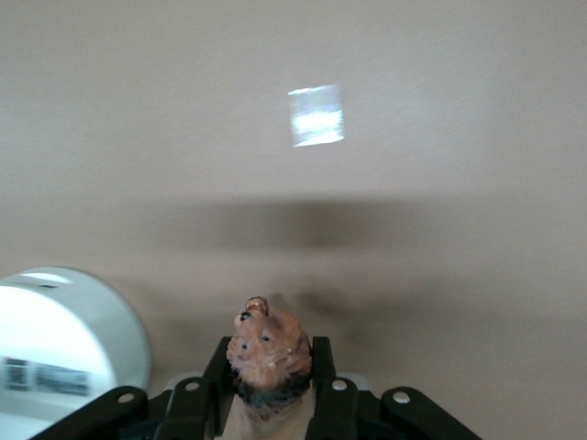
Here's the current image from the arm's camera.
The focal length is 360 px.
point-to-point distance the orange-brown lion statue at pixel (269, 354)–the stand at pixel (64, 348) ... 137 mm
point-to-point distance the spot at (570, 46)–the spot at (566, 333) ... 152 mm
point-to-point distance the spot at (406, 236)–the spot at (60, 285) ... 197 mm
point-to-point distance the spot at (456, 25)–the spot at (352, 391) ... 180 mm
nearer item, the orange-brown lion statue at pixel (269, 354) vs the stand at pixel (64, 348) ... the orange-brown lion statue
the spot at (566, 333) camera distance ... 198 mm
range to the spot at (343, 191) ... 197 mm
